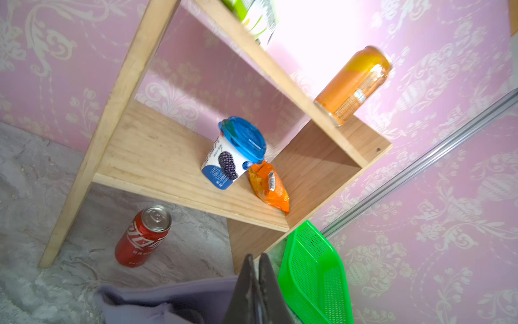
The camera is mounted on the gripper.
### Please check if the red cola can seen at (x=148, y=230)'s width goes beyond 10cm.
No.

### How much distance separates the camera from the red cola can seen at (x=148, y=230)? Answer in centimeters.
Depth: 31.2cm.

